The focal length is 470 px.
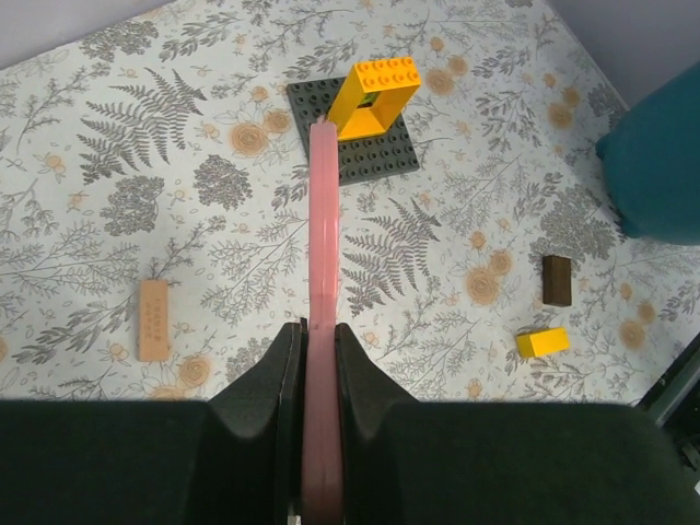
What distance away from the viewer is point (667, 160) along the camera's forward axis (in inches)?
21.67

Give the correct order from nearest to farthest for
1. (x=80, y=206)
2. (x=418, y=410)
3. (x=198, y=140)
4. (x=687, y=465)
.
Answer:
(x=418, y=410)
(x=80, y=206)
(x=198, y=140)
(x=687, y=465)

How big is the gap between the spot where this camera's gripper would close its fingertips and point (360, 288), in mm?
364

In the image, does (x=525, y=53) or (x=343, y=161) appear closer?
(x=343, y=161)

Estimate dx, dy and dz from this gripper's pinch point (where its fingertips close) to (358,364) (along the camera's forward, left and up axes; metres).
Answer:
(-0.045, -0.011, -0.002)

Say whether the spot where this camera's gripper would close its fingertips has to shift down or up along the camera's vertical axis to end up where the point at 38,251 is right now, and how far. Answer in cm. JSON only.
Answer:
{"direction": "up", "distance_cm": 3.1}

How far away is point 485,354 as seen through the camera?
1.777 feet

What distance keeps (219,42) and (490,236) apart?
38.9 cm

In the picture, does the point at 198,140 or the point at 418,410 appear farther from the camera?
the point at 198,140

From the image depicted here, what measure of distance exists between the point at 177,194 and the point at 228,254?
8.0 cm

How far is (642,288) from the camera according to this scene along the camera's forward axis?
63.6 centimetres

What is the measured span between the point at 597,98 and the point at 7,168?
2.435 feet

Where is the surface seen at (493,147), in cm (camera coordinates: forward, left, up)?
(61.1, -18.3, 14.7)

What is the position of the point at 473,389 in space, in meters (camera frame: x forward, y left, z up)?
(0.528, -0.136, -0.142)

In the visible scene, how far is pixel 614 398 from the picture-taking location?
583mm

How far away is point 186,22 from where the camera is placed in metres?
0.517

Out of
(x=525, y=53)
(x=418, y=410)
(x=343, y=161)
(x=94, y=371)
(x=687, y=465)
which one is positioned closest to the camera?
(x=418, y=410)

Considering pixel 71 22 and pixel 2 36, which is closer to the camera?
pixel 2 36

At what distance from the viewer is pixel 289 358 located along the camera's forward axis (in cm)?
10.7

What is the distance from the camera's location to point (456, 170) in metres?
0.586

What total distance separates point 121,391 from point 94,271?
0.115 m

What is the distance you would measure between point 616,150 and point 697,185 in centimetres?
11.5

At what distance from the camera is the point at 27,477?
0.030 m

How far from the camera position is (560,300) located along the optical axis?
0.574 metres

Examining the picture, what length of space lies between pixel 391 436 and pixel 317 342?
0.090m

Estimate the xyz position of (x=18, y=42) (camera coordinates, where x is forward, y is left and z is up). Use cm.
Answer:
(43.7, 32.1, 21.3)

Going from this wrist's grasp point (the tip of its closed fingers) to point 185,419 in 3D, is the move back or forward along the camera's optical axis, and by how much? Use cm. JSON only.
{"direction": "back", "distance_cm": 11.5}
